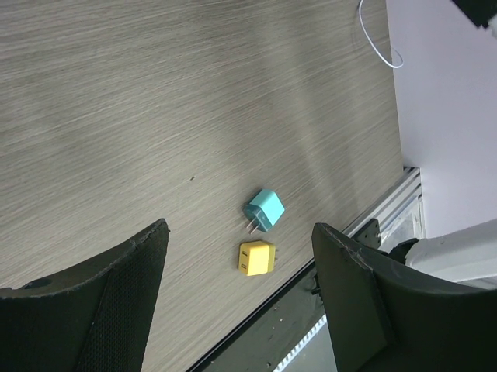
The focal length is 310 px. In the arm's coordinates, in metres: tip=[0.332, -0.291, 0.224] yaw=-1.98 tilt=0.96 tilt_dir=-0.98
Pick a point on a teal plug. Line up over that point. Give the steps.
Teal plug: pixel (265, 209)
Spot straight below the gripper: (120, 187)
Error right in the image: about 0.174 m
Error up in the image: about -0.040 m
Image right, in the arm's axes = (cos(yaw), sin(yaw)) = (cos(-1.98), sin(-1.98)) = (-0.398, -0.917)
Image up, in the arm's axes = (-sin(yaw), cos(yaw)) = (0.917, -0.398)
Move = error right * image right + error up * image up = 0.174 * (-0.398, -0.917) + (-0.040) * (0.917, -0.398) = (-0.106, -0.144) m
Target = tip + move = (0.332, -0.291) + (-0.106, -0.144) = (0.226, -0.435) m
Length of the move = sqrt((-0.106)^2 + (-0.144)^2) = 0.179 m
Lined up to begin with (within 0.02 m)? 0.179 >= 0.02, so no
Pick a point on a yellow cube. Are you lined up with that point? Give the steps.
Yellow cube: pixel (256, 261)
Spot straight below the gripper: (120, 187)
Error right in the image: about 0.164 m
Error up in the image: about -0.110 m
Image right, in the arm's axes = (cos(yaw), sin(yaw)) = (cos(-1.98), sin(-1.98)) = (-0.398, -0.917)
Image up, in the arm's axes = (-sin(yaw), cos(yaw)) = (0.917, -0.398)
Move = error right * image right + error up * image up = 0.164 * (-0.398, -0.917) + (-0.110) * (0.917, -0.398) = (-0.166, -0.107) m
Target = tip + move = (0.332, -0.291) + (-0.166, -0.107) = (0.166, -0.398) m
Length of the move = sqrt((-0.166)^2 + (-0.107)^2) = 0.197 m
Lined up (within 0.02 m)? 0.197 >= 0.02, so no
